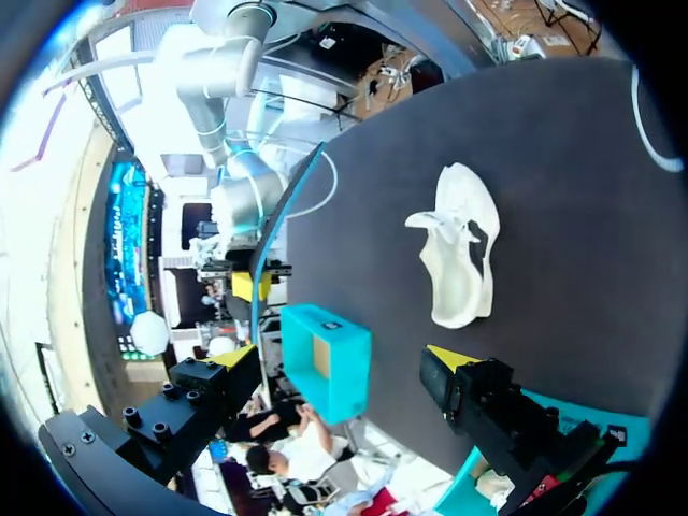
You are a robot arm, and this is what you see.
How far apart are the white shoe seen at column 460, row 258 and the spot at column 449, row 219 in real space, point to point, in inches? Roughly is fine. Say it as you would aloud.
two inches
How much is the distance from the spot at column 184, row 205 to the spot at column 185, row 309, in inches? Roughly is fine. Say it as you would aloud.
one hundred thirteen inches
Camera distance of the white shoe seen at column 460, row 258, in inches? Roughly is fine. Say it as you would aloud.
twelve inches
Does the spot at column 352, row 96 appear deeper in the image than the spot at column 449, row 219? Reply YES or NO.
YES
Estimate how far from the lens the spot at column 486, row 130 is. [inches] Roughly is fine. Say it as you would aloud.
thirteen inches
